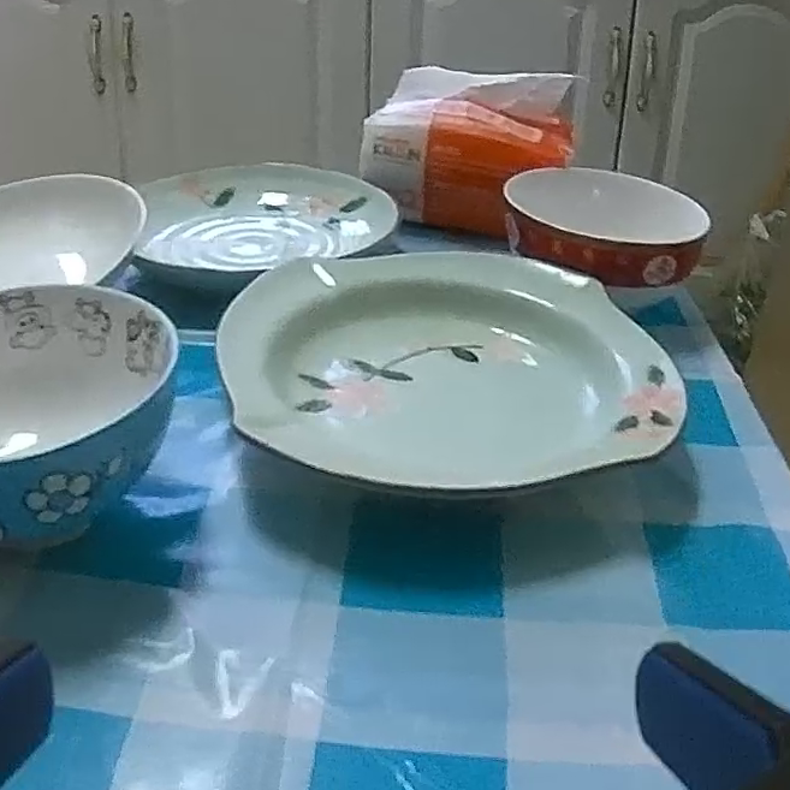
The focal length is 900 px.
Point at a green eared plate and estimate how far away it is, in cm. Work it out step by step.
Pixel: (449, 375)
Edges: (223, 385), (671, 363)
Size in the image = √((671 - 223)² + (385 - 363)²) = 449 px
Actual size ≈ 18.3 cm
Distance = focal length × actual size / size in the image = 900 × 18.3 / 449 = 36.7 cm
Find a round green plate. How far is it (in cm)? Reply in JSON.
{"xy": [263, 224], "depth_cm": 53.2}
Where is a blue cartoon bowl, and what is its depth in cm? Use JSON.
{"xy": [11, 409], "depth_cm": 33.7}
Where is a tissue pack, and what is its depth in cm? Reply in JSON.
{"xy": [467, 144], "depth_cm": 50.6}
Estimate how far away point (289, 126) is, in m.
1.320
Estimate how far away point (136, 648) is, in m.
0.269
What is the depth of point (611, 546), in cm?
31.2
